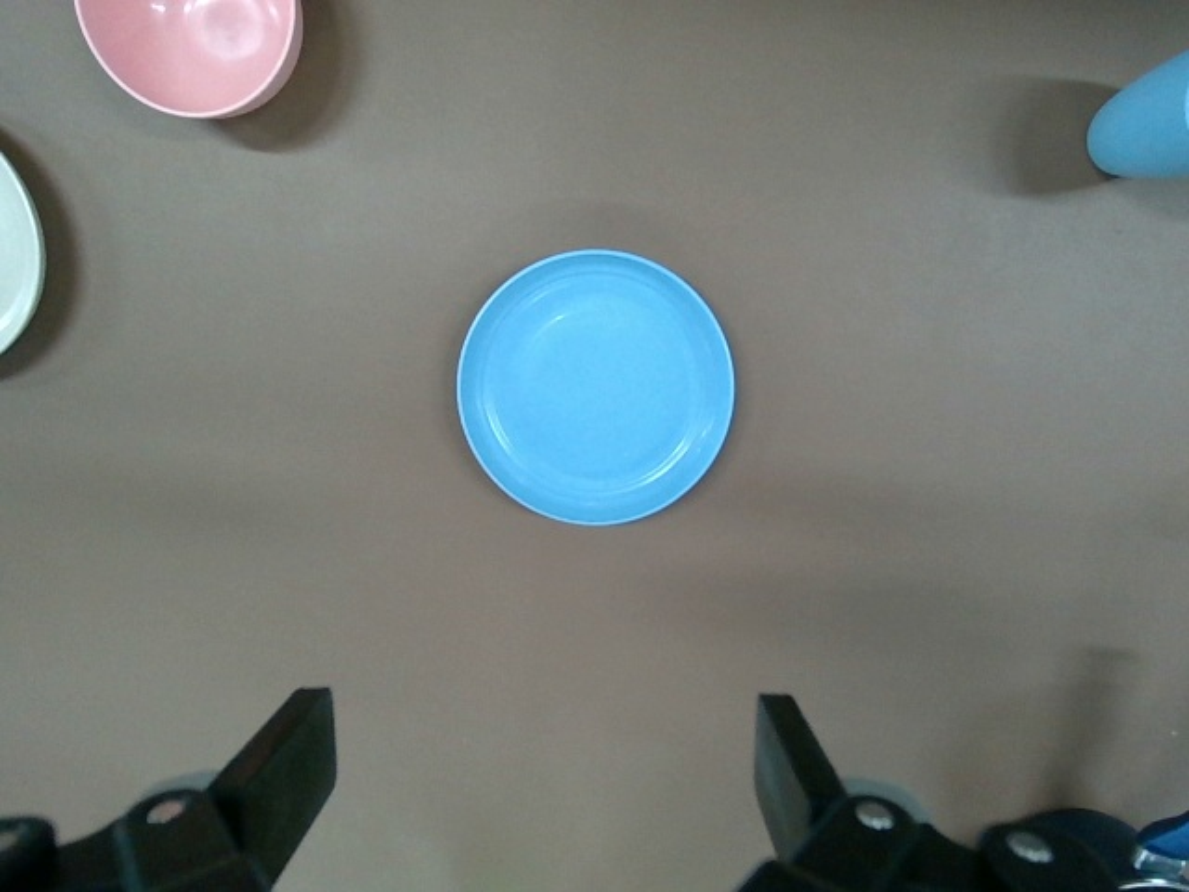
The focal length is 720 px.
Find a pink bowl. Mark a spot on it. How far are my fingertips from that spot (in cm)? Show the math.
Where the fingertips would meet: pixel (551, 710), depth: about 16.4 cm
Pink bowl: pixel (192, 56), depth: about 47.9 cm
Ahead = object depth - fingertip depth = 47.9 - 16.4 = 31.5 cm
Right of the fingertips: about -26.3 cm
Down from the fingertips: about -32.4 cm
Distance = sqrt(ahead^2 + right^2 + down^2) = sqrt(31.5^2 + (-26.3)^2 + (-32.4)^2) = 52.3 cm
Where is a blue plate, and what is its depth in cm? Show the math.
Pixel: (597, 376)
Edge pixels: (457, 386), (732, 386)
Apparent span = 732 - 457 = 275 px
Actual span: about 19.9 cm
Depth = focal length * actual span / apparent span = 720 * 19.9 / 275 = 52.1 cm
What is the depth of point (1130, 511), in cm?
54.9
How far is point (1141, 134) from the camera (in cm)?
44.1
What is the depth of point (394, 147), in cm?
50.2
